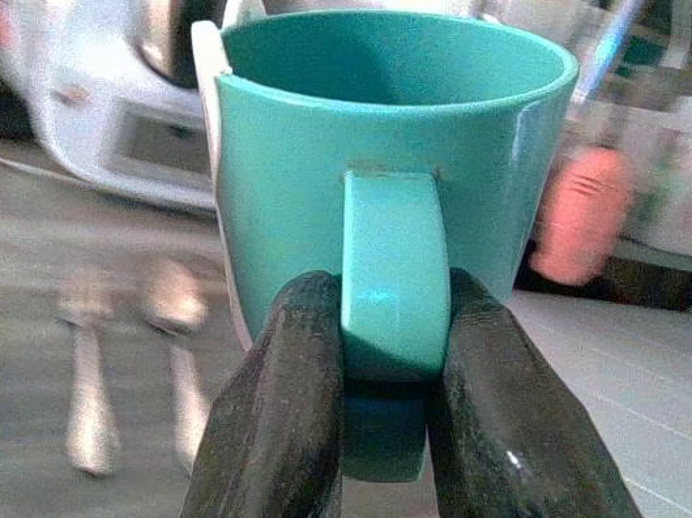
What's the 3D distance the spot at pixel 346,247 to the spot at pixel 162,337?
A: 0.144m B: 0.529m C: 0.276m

C

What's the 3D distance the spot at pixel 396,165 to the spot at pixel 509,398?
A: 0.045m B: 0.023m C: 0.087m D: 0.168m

A

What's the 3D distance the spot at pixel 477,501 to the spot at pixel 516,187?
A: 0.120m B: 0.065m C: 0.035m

B

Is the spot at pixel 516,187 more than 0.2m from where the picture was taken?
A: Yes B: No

B

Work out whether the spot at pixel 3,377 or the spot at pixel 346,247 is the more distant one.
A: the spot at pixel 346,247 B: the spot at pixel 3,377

B

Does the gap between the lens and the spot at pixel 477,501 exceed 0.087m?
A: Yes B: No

B

